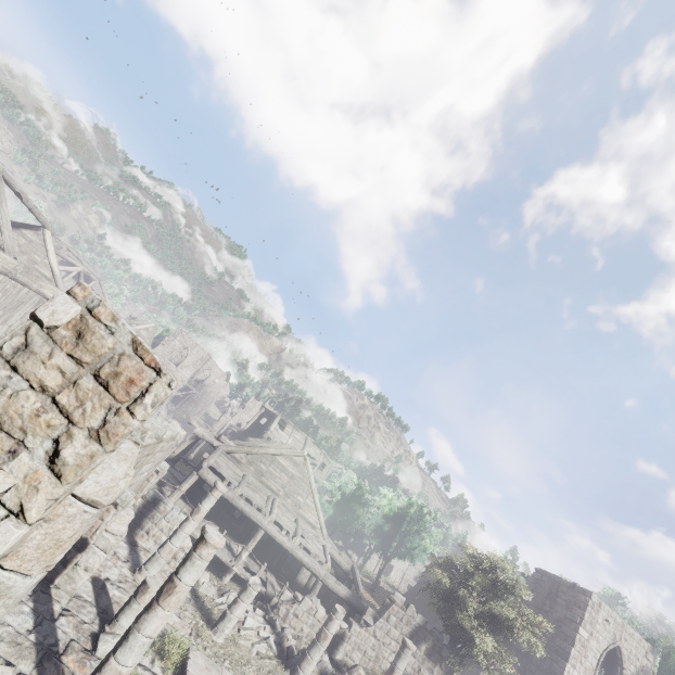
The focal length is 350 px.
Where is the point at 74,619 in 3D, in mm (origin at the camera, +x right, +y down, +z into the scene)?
(-6744, 7232, 8907)

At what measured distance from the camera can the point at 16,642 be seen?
7.22 m

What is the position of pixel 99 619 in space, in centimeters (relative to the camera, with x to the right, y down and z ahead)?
(-655, 776, 956)

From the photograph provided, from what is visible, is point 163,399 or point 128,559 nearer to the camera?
point 163,399

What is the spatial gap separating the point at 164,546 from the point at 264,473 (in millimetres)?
8665

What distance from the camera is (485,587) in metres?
18.8

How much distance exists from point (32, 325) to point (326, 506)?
32156 millimetres

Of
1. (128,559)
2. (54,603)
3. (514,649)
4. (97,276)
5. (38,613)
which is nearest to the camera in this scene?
(38,613)

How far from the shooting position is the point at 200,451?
5140 cm

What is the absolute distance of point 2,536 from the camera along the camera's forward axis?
8.69 ft

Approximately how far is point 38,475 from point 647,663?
34.3 meters

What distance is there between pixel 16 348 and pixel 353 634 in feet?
63.6

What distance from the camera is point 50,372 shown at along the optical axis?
2979mm

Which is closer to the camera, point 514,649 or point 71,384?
point 71,384

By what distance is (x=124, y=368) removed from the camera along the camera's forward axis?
124 inches

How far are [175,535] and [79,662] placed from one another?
5.03 meters

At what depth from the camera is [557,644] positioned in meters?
21.0

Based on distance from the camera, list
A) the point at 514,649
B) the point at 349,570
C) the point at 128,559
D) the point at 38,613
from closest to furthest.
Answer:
the point at 38,613 → the point at 128,559 → the point at 349,570 → the point at 514,649

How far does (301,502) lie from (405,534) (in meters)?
13.4

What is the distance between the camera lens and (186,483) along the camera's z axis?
1781cm

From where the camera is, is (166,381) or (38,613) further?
(38,613)

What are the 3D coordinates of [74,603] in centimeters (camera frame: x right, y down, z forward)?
(-710, 720, 938)

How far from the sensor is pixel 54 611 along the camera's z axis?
8672 millimetres
